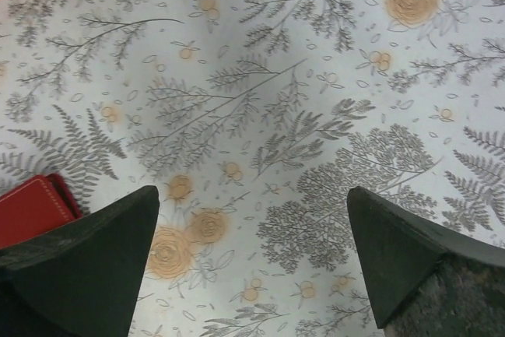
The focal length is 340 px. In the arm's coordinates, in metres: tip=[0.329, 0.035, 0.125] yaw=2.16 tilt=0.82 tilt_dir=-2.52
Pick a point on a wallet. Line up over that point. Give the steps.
Wallet: at (36, 208)
Going straight down, the gripper lands at: (259, 167)
Offset right in the picture ≈ -0.169 m
Offset up in the picture ≈ -0.029 m
Picture right, in the arm's axes = (cos(yaw), sin(yaw)) = (cos(2.16), sin(2.16)) = (-0.556, 0.831)
Picture up, in the arm's axes = (-sin(yaw), cos(yaw)) = (-0.831, -0.556)
Move = offset right × picture right + offset up × picture up = -0.169 × (-0.556, 0.831) + (-0.029) × (-0.831, -0.556) = (0.118, -0.124) m
Target = tip + move = (0.329, 0.035) + (0.118, -0.124) = (0.447, -0.089) m
Distance to move = √(0.118² + (-0.124)²) = 0.171 m
Lined up already (within 0.02 m)? 0.171 ≥ 0.02, so no
